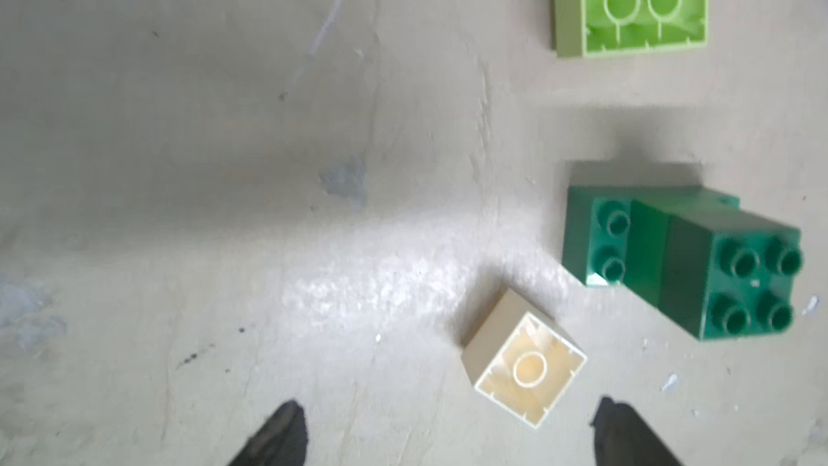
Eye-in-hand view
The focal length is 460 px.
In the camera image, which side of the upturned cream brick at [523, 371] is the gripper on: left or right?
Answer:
Left.
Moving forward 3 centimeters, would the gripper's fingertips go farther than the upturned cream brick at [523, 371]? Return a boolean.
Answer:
False
